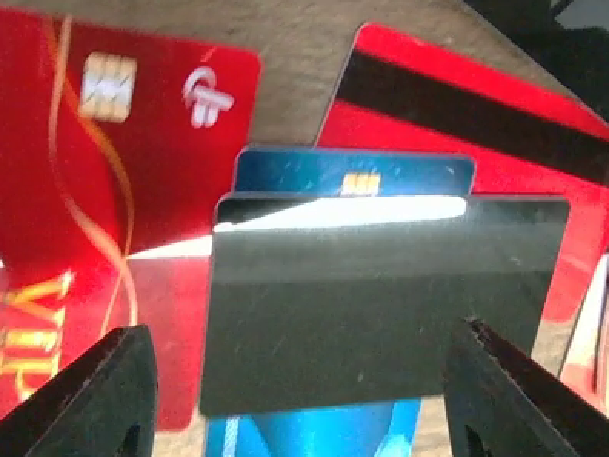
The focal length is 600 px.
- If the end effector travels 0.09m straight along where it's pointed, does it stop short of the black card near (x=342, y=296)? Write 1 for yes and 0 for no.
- 0
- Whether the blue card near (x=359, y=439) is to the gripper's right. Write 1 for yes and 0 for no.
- 1
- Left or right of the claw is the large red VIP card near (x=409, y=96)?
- Right.
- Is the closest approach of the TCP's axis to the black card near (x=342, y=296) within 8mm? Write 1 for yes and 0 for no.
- 0
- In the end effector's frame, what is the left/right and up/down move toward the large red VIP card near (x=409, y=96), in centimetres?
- Right 2.3cm; up 2.7cm.
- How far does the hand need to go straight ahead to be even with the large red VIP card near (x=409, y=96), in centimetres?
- 4.7cm.
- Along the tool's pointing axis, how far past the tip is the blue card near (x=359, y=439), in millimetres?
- 33mm.
